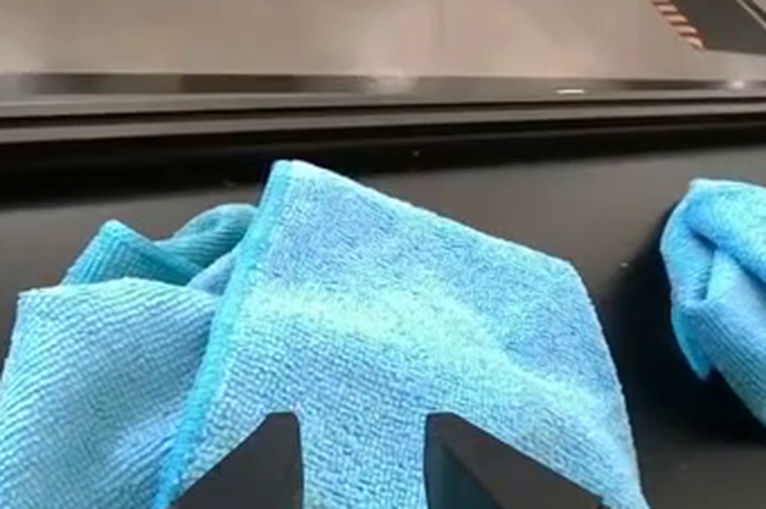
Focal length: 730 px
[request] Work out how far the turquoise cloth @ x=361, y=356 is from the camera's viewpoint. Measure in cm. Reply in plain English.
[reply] Looks like 17.7 cm.
